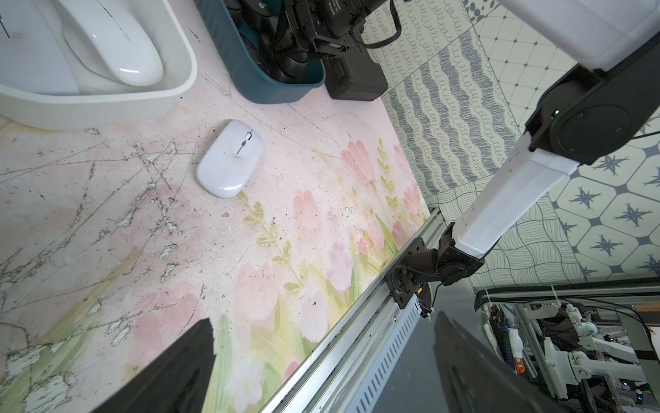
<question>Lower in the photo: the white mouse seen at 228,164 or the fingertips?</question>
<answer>The fingertips</answer>
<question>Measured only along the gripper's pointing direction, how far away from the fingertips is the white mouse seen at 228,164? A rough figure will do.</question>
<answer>Roughly 21cm</answer>
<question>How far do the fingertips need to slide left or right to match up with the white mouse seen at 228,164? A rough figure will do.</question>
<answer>Left: 12cm</answer>
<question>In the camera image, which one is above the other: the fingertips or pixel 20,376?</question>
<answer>The fingertips</answer>
